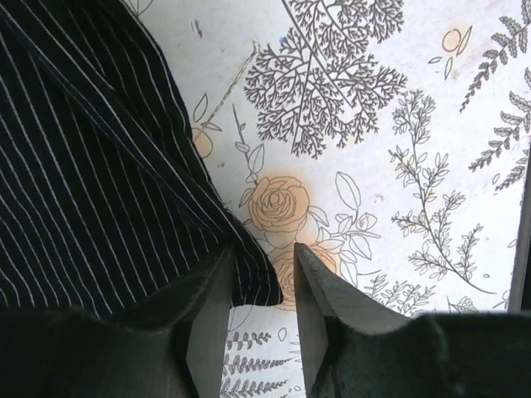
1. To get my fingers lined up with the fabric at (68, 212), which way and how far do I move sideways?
left by 74 mm
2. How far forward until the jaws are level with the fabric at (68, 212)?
5 mm
